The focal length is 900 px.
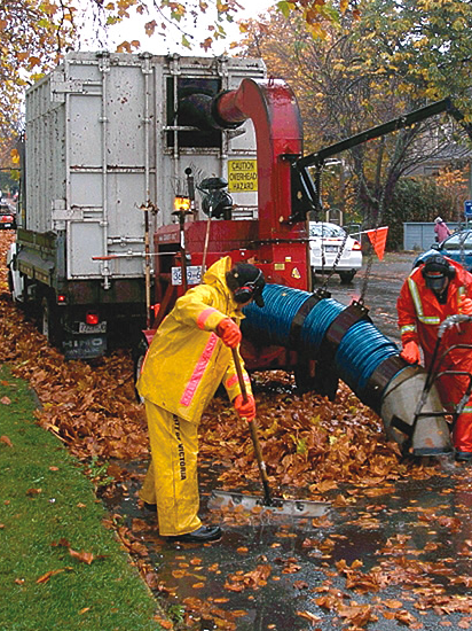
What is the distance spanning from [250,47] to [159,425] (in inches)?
1270

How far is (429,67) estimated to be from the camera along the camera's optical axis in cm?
2488

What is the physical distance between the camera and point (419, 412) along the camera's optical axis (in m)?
7.09

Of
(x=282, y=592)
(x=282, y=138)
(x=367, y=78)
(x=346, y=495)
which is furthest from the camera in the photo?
(x=367, y=78)

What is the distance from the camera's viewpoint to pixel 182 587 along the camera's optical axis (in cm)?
511

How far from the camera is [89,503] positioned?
615 cm

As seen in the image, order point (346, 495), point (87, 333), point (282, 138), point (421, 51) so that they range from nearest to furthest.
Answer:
point (346, 495) → point (282, 138) → point (87, 333) → point (421, 51)

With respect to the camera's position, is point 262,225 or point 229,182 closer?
point 262,225

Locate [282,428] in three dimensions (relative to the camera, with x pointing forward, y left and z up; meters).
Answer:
(8.24, -0.42, -1.02)

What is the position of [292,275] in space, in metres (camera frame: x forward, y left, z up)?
(8.84, -0.56, 0.39)

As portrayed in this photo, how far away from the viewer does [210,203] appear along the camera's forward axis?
9090 millimetres

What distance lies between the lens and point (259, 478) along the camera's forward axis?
7.02m

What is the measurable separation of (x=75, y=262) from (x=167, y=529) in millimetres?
5055

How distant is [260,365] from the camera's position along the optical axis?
9110 millimetres

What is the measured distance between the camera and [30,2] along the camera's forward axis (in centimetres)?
1352

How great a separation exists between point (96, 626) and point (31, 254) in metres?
9.66

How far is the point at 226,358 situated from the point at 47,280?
19.0ft

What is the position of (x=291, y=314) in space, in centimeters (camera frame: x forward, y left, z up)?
(823, -51, 1)

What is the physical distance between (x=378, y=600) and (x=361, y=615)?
10.9 inches

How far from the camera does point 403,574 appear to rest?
17.0ft

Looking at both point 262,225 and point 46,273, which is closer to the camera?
point 262,225

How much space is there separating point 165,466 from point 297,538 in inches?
37.4

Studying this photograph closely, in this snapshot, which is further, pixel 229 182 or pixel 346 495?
pixel 229 182
